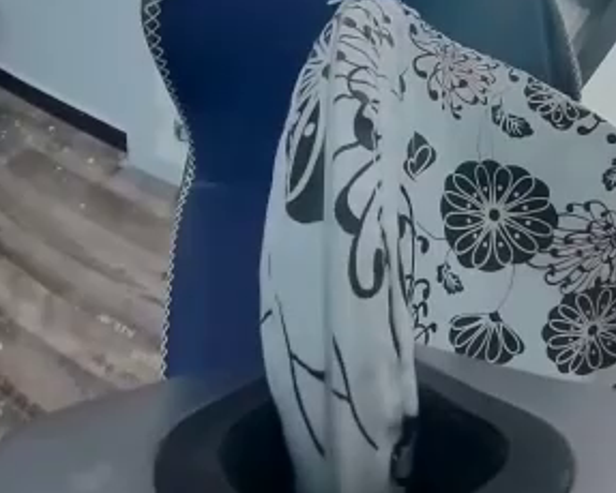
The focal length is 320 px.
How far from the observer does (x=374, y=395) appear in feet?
0.251

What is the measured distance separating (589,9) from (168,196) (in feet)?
3.832

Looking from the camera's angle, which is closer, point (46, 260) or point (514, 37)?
point (514, 37)

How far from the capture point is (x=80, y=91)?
28.91 inches

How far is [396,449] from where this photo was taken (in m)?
0.078

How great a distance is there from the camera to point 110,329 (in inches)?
24.59

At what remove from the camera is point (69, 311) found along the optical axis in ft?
2.005

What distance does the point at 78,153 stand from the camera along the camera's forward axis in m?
0.789

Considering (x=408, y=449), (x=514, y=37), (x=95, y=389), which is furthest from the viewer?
(x=95, y=389)

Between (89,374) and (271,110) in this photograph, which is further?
(89,374)

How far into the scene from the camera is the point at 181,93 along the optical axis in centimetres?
25.8

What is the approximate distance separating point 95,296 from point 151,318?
0.130 meters

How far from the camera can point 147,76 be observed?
661 millimetres

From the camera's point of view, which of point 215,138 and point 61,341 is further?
point 61,341

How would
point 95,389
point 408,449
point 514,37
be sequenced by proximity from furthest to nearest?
point 95,389
point 514,37
point 408,449

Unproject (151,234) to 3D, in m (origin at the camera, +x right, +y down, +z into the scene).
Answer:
(-0.377, -0.020, 0.755)

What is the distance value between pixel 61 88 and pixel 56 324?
646 mm

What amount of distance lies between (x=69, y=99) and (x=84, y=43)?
0.200 meters

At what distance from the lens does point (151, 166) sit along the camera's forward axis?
2.711ft

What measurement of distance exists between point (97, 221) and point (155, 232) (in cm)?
14.6

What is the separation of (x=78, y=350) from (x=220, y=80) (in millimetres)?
613

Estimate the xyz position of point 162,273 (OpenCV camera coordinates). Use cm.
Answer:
(-32.8, 6.7, 71.7)

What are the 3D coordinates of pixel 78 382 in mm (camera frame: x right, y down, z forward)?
(-436, 272, 555)
